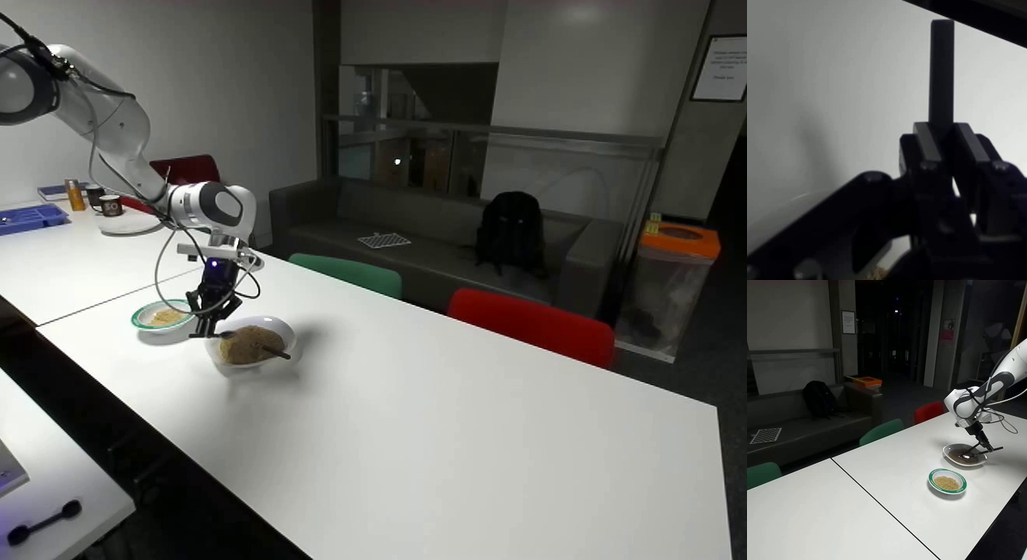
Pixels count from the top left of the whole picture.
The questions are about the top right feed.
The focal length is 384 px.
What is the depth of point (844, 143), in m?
0.289
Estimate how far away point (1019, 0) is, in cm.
68.0
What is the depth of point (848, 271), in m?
0.106
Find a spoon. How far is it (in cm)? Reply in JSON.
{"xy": [941, 74], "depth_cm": 16.6}
